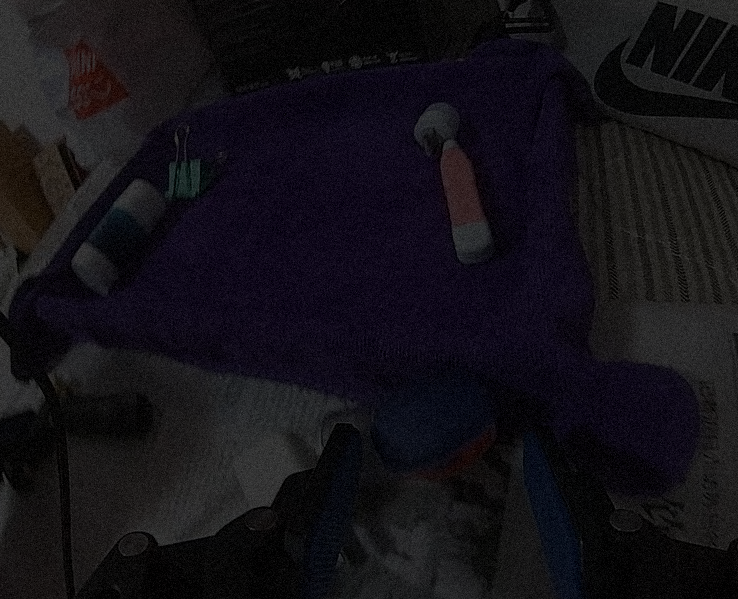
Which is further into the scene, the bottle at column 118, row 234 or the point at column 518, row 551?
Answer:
the bottle at column 118, row 234
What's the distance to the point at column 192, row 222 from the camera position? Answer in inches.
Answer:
about 11.0 inches
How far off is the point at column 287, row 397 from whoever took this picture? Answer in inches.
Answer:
about 6.9 inches
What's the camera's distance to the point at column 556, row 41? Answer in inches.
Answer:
about 8.1 inches
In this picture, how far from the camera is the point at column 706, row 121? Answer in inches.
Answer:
about 6.5 inches
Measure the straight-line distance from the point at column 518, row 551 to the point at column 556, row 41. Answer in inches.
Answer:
about 10.1 inches
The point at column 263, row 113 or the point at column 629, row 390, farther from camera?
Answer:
the point at column 263, row 113
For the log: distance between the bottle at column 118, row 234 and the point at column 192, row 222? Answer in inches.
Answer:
about 2.1 inches
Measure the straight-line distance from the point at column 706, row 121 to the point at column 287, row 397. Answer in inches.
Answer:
about 9.7 inches
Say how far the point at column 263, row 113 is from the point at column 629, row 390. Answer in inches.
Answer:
about 12.3 inches
